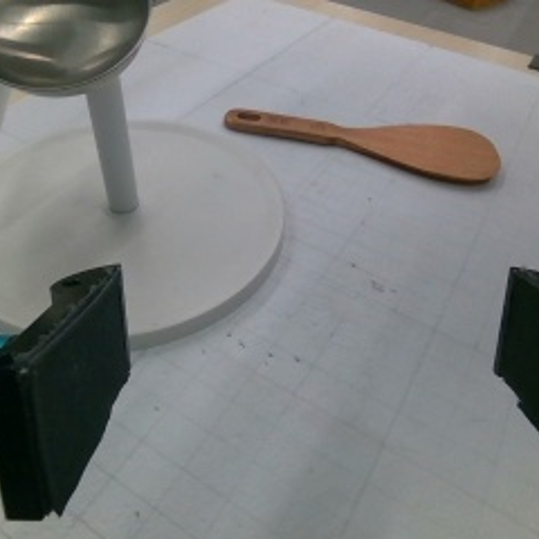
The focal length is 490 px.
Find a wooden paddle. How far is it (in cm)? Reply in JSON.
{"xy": [445, 151], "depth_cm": 38.7}
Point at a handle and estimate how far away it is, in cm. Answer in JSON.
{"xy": [257, 122], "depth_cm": 39.5}
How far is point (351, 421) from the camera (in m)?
0.235
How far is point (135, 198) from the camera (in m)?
0.309
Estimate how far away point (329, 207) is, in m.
0.342
